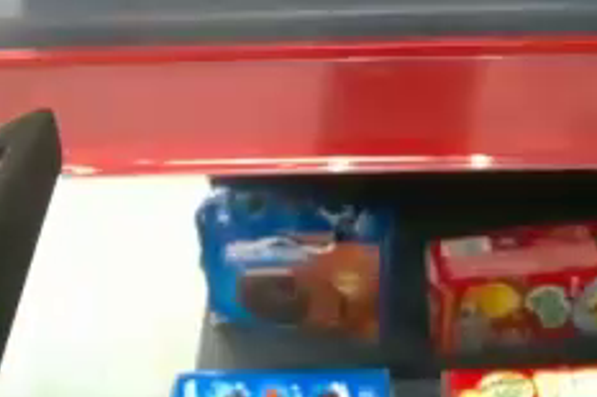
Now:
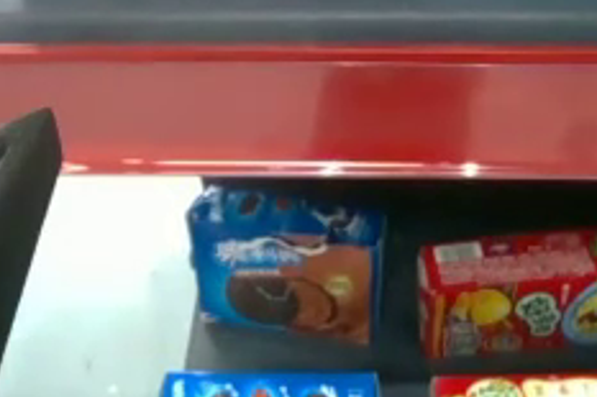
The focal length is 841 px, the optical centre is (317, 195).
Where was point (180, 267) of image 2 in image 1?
[189, 269]
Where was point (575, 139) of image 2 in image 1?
[576, 128]
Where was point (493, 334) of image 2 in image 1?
[503, 327]
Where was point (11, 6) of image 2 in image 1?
[12, 11]
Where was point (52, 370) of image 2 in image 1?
[66, 375]
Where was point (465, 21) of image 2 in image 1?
[462, 14]
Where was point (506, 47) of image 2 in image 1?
[504, 38]
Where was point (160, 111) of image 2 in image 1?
[162, 112]
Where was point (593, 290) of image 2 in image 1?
out of view
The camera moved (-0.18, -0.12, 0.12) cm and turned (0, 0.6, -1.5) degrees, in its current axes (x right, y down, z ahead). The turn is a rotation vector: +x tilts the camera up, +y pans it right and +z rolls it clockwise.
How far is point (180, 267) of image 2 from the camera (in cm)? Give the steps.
In image 1: (189, 269)
Lens distortion: small
With the camera's turn undone = (189, 269) rotated by (0, -0.6, 1.5) degrees = (178, 266)
Disparity in x = 178 - 180 = -2 px, too small to triangulate
Depth ≈ 120.3 cm
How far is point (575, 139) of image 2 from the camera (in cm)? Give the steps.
In image 1: (576, 128)
Lens distortion: small
With the camera's turn undone = (576, 128) rotated by (0, -0.6, 1.5) degrees = (568, 135)
Disparity in x = 568 - 575 = -7 px, too small to triangulate
Depth ≈ 23.7 cm
